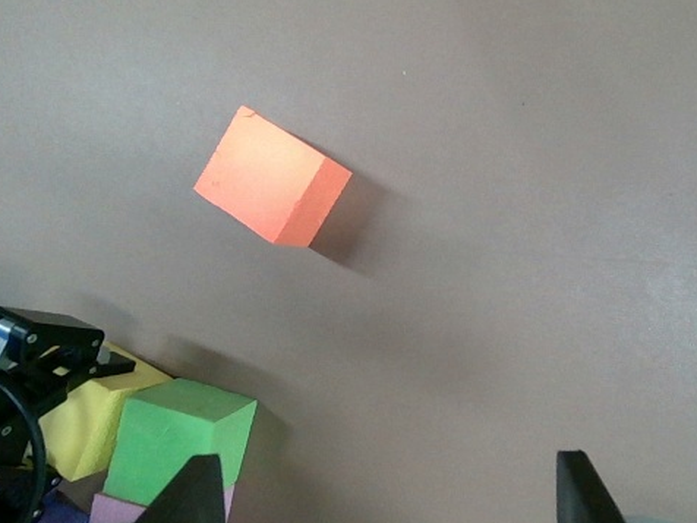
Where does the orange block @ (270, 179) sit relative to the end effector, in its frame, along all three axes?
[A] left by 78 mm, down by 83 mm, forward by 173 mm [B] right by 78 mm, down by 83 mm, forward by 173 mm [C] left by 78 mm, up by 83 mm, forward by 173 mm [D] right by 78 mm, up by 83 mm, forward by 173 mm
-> [C] left by 78 mm, up by 83 mm, forward by 173 mm
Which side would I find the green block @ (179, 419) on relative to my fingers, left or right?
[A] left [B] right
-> [A] left
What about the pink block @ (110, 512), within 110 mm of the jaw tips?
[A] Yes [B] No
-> [B] No
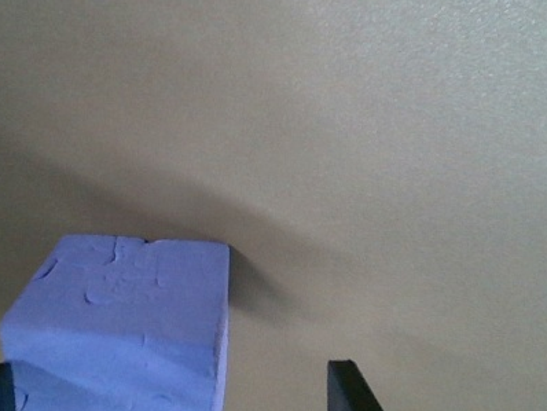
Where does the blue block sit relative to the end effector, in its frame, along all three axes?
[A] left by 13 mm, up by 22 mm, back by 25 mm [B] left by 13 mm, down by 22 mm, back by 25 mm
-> [A] left by 13 mm, up by 22 mm, back by 25 mm
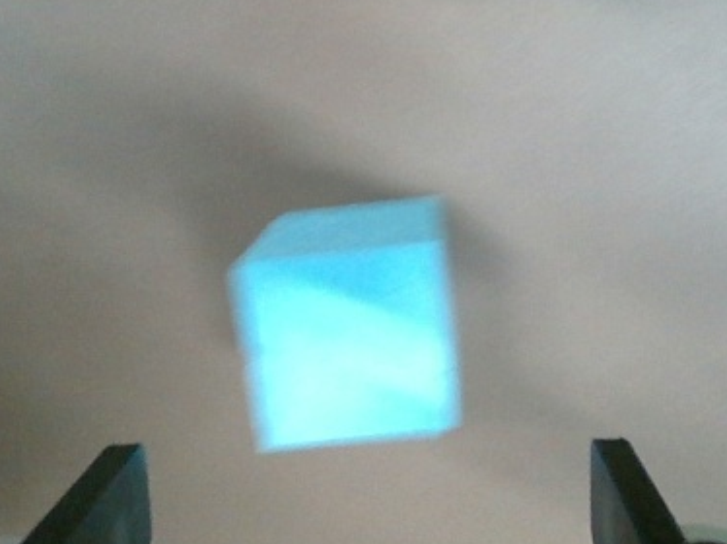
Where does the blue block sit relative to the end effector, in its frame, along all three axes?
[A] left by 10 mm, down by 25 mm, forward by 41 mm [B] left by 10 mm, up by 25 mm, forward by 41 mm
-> [B] left by 10 mm, up by 25 mm, forward by 41 mm
